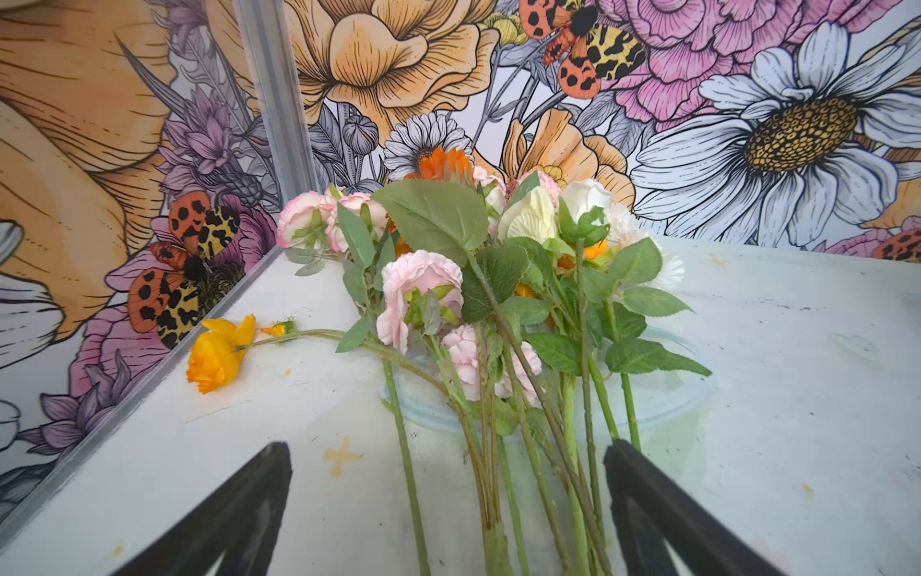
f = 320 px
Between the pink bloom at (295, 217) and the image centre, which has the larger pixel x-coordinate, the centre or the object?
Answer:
the centre
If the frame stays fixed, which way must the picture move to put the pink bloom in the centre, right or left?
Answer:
right
